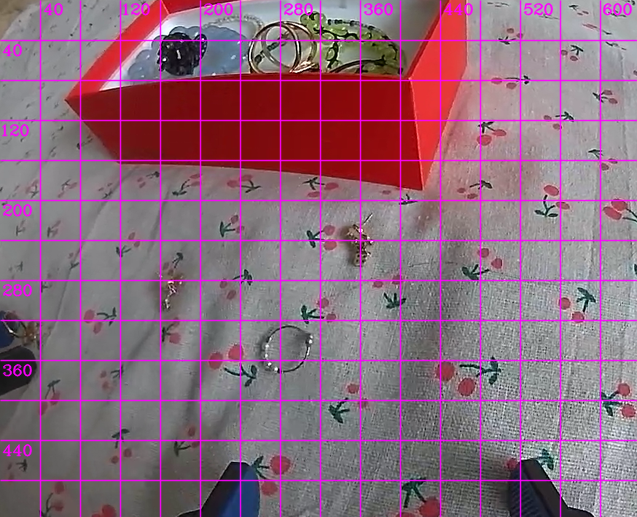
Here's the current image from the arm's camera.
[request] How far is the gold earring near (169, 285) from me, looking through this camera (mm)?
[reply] 175 mm.
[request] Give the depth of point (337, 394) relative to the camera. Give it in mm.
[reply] 132 mm.
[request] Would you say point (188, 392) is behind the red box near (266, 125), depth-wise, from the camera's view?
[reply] Nope.
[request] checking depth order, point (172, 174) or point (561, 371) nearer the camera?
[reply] Point (561, 371).
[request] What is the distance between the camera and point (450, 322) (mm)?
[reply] 133 mm.
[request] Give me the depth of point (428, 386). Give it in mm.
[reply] 125 mm.
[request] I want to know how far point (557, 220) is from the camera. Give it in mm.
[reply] 143 mm.
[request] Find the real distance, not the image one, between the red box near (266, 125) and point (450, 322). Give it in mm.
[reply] 102 mm.
